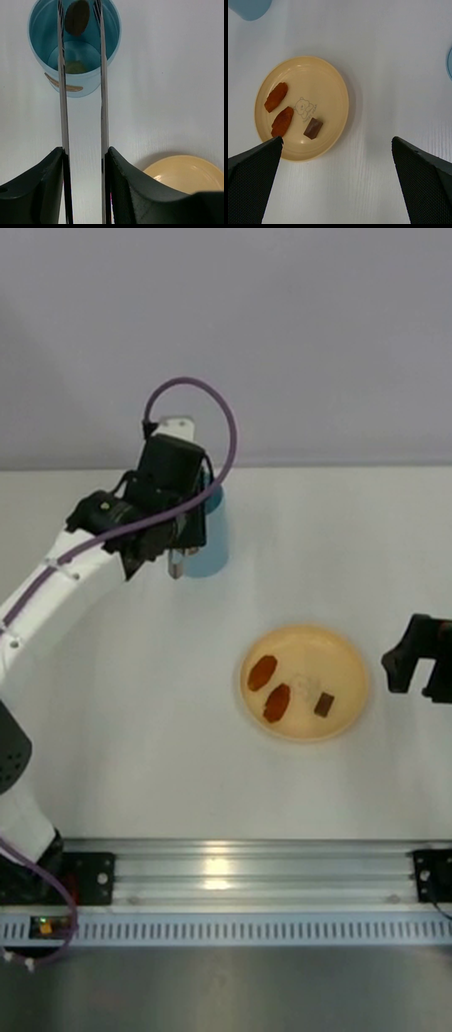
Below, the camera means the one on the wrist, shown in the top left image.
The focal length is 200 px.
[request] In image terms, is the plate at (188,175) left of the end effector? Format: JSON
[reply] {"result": false}
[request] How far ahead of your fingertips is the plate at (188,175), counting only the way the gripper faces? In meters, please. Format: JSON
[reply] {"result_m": 0.09}
